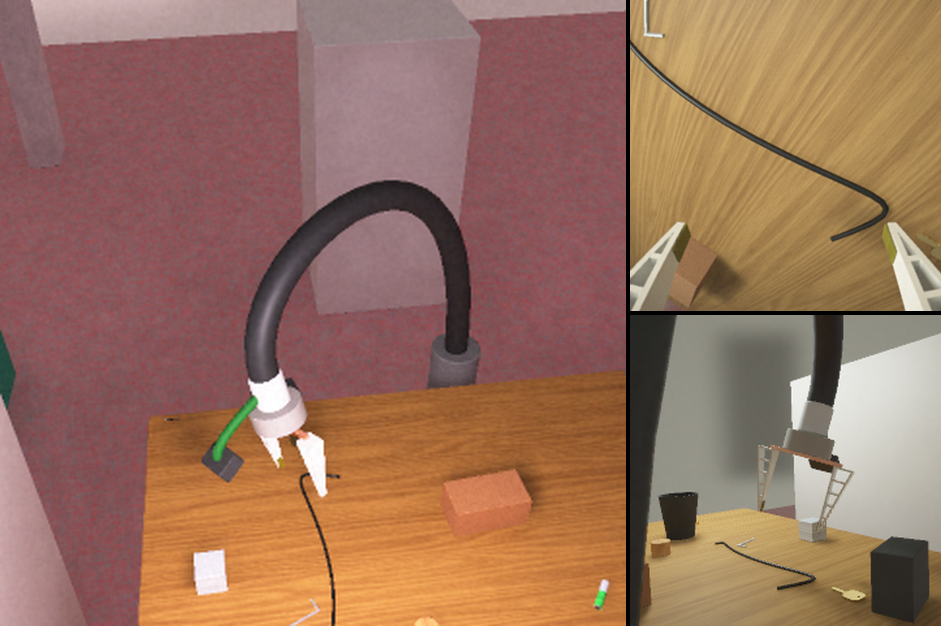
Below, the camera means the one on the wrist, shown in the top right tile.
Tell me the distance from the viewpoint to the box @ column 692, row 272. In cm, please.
About 28.3cm
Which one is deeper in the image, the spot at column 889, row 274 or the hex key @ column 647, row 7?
The spot at column 889, row 274
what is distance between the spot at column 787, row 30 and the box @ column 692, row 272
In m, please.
About 0.275m
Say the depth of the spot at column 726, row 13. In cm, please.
About 15.3cm
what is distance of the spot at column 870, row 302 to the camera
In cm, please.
About 27.1cm
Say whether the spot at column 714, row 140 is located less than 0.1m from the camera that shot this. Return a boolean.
False
